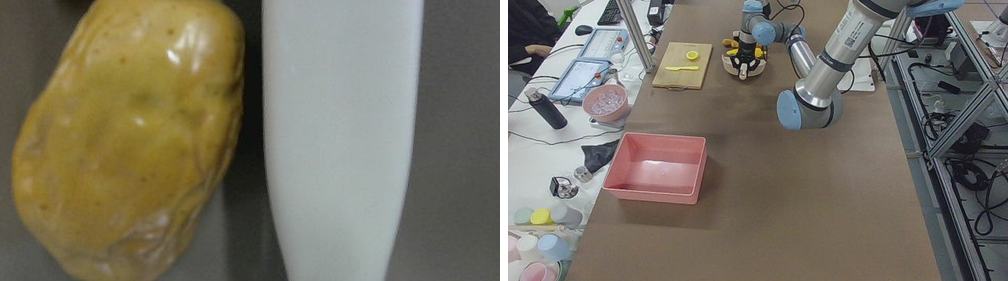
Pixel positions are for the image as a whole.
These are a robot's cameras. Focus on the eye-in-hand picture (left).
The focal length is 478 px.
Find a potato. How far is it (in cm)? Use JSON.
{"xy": [132, 134], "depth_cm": 12.1}
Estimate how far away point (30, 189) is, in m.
0.126
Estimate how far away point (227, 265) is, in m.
0.186
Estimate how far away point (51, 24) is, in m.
0.162
